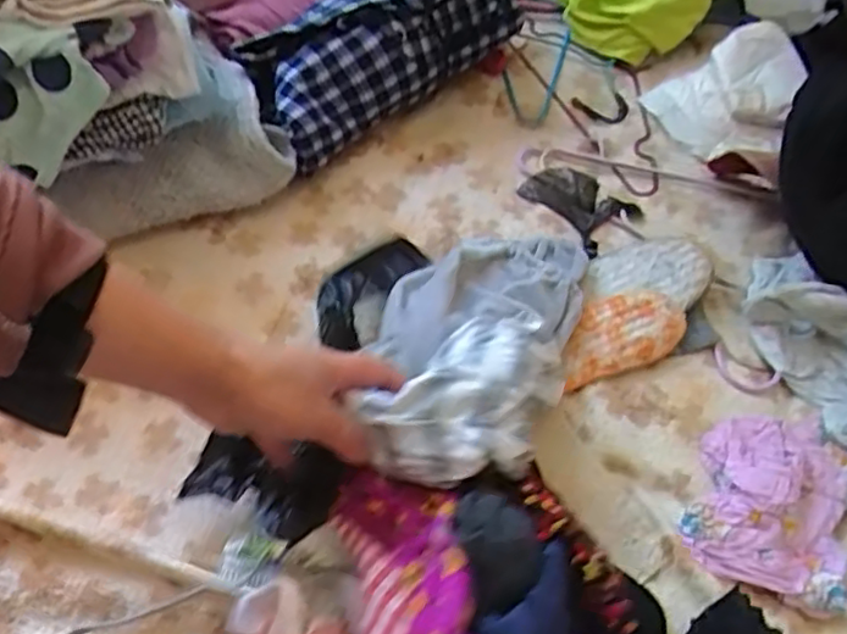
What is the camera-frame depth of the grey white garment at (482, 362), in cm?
54.6
